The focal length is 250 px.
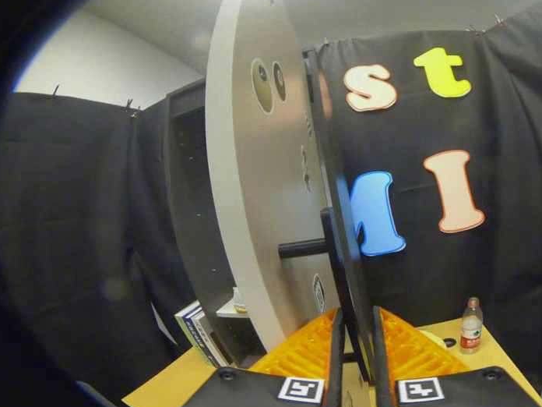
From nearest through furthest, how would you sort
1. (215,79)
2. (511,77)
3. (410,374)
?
(410,374) < (215,79) < (511,77)

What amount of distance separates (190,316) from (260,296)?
2.430 feet

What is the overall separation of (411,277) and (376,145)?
0.509 m

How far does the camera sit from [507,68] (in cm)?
48.9

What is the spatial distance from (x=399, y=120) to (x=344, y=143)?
202mm

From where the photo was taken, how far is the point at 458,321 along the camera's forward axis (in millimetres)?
582

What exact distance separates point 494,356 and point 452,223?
496mm

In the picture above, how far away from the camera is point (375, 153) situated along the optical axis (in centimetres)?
74.0

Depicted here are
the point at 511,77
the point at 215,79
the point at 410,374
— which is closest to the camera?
the point at 410,374

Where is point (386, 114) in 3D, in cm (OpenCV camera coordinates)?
(35.4, -34.2, 72.4)

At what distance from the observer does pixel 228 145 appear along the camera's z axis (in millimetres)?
116

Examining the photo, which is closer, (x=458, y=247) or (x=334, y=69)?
(x=458, y=247)

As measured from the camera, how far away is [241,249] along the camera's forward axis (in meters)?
0.118

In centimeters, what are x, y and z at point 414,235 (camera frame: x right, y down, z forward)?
(43.6, 11.7, 68.8)

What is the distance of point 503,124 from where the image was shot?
1.751 ft

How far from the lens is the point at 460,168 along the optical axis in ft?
2.044

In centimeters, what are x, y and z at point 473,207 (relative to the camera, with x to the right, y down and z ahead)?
(61.3, 1.2, 60.3)

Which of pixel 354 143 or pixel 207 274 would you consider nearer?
pixel 207 274

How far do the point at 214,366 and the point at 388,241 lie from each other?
2.584ft

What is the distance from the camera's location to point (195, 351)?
84.0 cm

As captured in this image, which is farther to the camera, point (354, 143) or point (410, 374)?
point (354, 143)

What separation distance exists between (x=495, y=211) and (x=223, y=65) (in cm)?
85.4

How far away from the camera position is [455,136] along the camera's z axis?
0.629 meters
